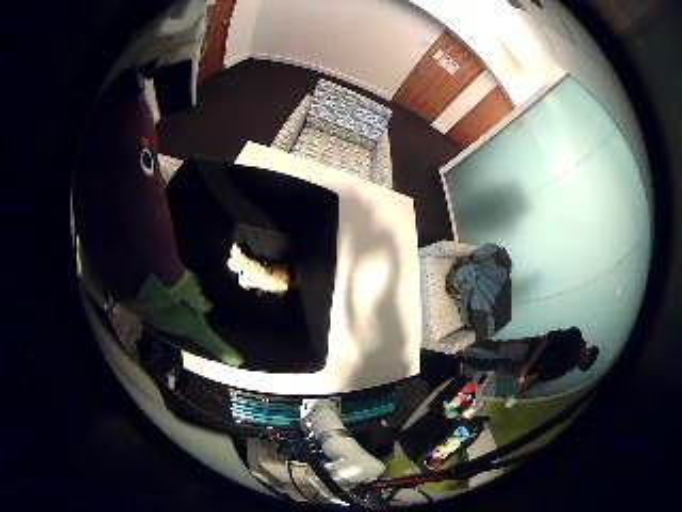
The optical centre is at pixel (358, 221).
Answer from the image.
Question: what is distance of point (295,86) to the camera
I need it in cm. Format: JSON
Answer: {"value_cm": 197.3}

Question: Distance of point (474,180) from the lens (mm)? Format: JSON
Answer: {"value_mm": 2042}

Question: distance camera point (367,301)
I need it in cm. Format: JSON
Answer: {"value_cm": 49.7}

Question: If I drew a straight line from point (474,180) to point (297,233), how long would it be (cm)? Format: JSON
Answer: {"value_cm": 250.8}

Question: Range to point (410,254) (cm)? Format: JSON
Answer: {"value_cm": 65.8}

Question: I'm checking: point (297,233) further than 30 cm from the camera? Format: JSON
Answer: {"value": true}

